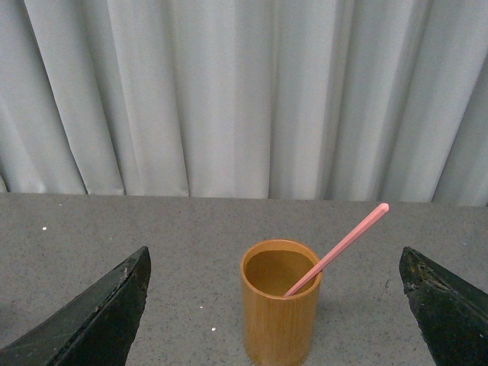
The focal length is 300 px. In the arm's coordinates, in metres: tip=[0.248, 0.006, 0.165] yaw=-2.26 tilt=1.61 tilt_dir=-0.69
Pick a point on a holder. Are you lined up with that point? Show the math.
Holder: pixel (280, 303)
Where the gripper would land, going straight down: below the picture
Error right in the picture ≈ 0.020 m
Error up in the picture ≈ 0.117 m
Picture right, in the arm's axes = (cos(yaw), sin(yaw)) = (cos(-2.26), sin(-2.26)) = (-0.636, -0.772)
Picture up, in the arm's axes = (-sin(yaw), cos(yaw)) = (0.772, -0.636)
Move = error right · picture right + error up · picture up = 0.020 · (-0.636, -0.772) + 0.117 · (0.772, -0.636) = (0.078, -0.090) m
Target = tip + move = (0.248, 0.006) + (0.078, -0.090) = (0.326, -0.084) m
Length of the move = √(0.078² + (-0.090)²) = 0.119 m
Lined up (within 0.02 m)? 0.119 ≥ 0.02, so no
